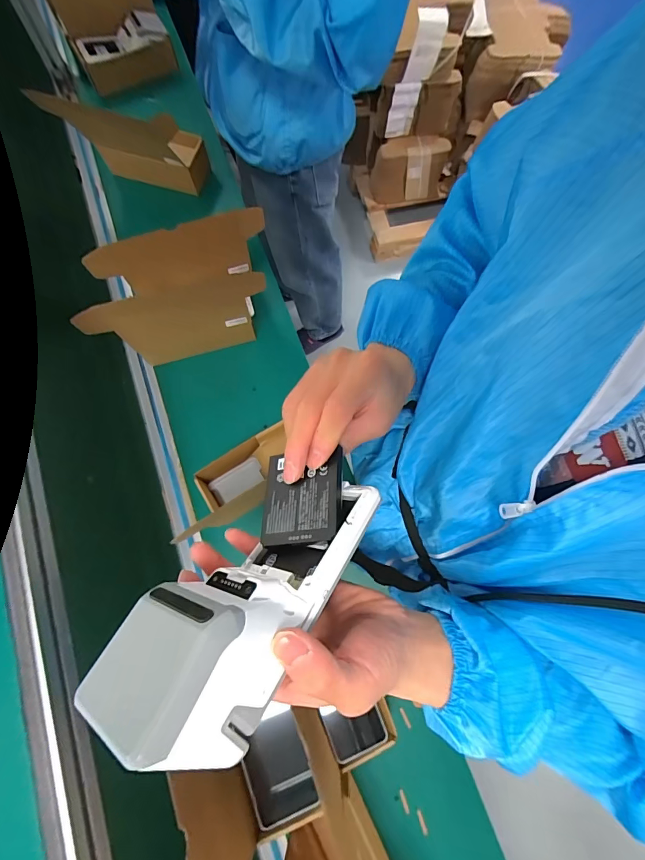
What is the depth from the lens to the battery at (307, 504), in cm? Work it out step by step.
Opposite edges: (280, 455), (280, 546)
Real size across the line of sight ≈ 6.9 cm
Apparent size = 546 − 455 = 91 px
Focal length ≈ 390 px
Depth = focal length × real size / apparent size = 390 × 6.9 / 91 = 29.6 cm
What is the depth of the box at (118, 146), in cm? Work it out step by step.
Opposite edges: (26, 96), (204, 143)
Real size across the line of sight ≈ 39.1 cm
Apparent size = √((204 − 26)² + (143 − 96)²) = 184 px
Depth = focal length × real size / apparent size = 390 × 39.1 / 184 = 82.9 cm
